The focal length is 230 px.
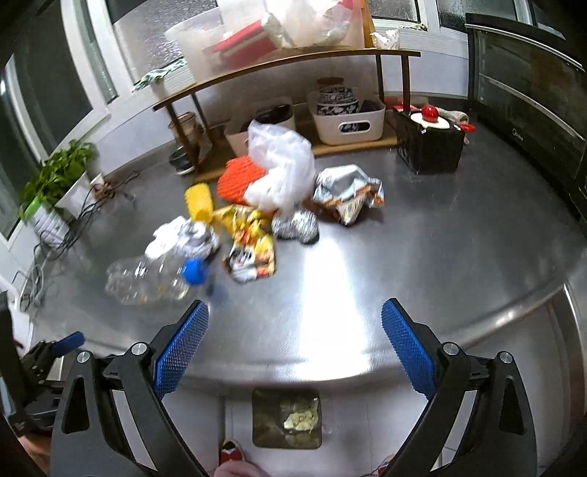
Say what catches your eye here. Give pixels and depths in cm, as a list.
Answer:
- foil ball (295, 224): 25.8 cm
- wooden shelf (286, 59): 25.7 cm
- dark bin (264, 418): 50.5 cm
- blue cap (195, 271): 22.4 cm
- silver snack bag (349, 191): 25.2 cm
- white plastic bag (282, 172): 23.3 cm

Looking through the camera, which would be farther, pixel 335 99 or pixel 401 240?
pixel 335 99

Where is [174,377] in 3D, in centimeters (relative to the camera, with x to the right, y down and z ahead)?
(-4.4, 5.1, 6.5)

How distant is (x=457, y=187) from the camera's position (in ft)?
0.911

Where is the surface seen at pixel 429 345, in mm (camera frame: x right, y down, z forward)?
(51, 39, 66)

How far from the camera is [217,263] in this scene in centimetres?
27.9

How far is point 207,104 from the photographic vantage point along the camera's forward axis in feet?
1.640

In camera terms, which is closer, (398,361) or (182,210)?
(398,361)

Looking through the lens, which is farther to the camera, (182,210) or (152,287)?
(182,210)

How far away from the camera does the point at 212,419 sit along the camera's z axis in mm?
654

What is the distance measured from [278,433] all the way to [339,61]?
1.022 metres

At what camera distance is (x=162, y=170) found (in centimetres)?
54.4

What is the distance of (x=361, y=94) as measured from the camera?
416mm

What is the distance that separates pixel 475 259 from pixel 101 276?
0.607m

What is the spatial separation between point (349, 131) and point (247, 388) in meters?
0.419

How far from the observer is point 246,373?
0.185 metres

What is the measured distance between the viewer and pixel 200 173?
44.4 cm

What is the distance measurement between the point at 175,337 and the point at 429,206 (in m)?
0.313
